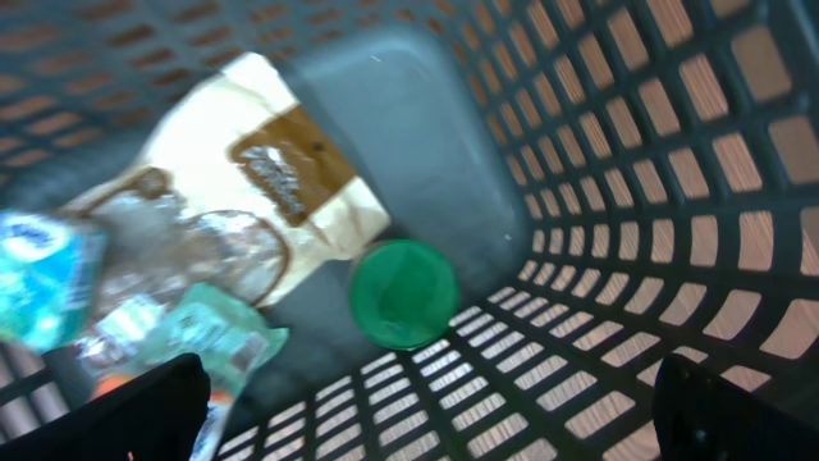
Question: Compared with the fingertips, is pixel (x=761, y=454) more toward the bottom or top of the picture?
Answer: bottom

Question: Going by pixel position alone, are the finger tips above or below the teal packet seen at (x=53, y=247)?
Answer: below

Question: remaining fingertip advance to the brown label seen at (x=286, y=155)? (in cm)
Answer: 21.6 cm

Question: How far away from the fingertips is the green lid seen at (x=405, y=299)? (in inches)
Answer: 6.1 in

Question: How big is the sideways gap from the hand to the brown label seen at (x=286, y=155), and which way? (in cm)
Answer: left 8.8 cm

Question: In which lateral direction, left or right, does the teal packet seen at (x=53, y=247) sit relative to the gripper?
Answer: left

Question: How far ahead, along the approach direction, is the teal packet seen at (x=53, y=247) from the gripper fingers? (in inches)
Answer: 5.6 in

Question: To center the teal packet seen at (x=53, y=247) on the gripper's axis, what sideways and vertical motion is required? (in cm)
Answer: left 21.0 cm, then down 4.3 cm

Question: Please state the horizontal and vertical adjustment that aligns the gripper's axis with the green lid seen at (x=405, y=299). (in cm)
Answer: left 0.3 cm, then down 7.4 cm

